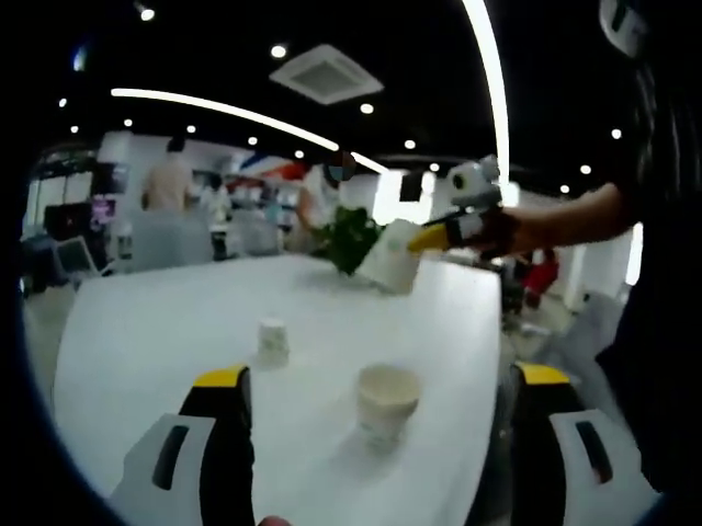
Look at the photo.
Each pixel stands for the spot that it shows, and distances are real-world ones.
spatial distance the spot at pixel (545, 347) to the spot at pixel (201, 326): 72.2 centimetres.
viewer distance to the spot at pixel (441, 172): 524.2 centimetres.
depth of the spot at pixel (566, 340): 28.3 centimetres.
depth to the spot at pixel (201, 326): 42.1 centimetres.
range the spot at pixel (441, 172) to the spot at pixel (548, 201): 272.0 centimetres.
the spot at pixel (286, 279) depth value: 88.1 centimetres.
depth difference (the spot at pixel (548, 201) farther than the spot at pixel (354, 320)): 339.1 centimetres.
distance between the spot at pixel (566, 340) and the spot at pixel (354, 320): 51.1 centimetres.
